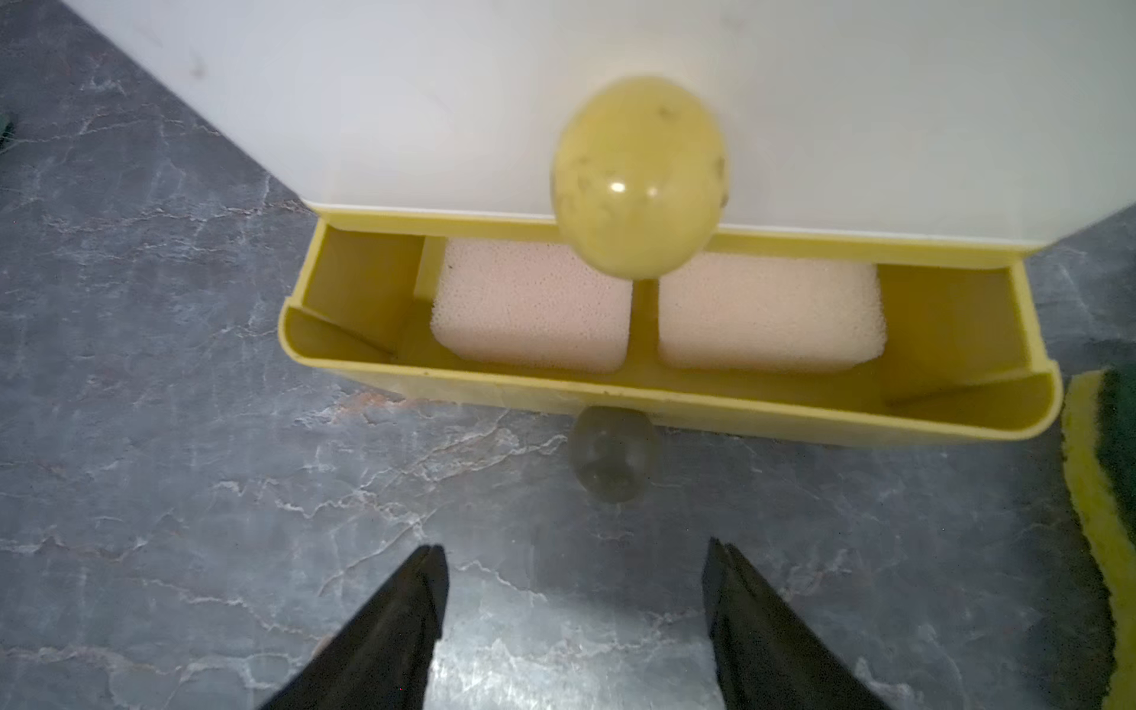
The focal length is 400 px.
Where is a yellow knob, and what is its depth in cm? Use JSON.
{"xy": [641, 171], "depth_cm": 5.4}
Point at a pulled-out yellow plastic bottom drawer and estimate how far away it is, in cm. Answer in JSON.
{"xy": [964, 380], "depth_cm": 11.3}
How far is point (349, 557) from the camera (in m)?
0.160
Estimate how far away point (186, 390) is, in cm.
18.6
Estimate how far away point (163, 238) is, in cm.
21.0
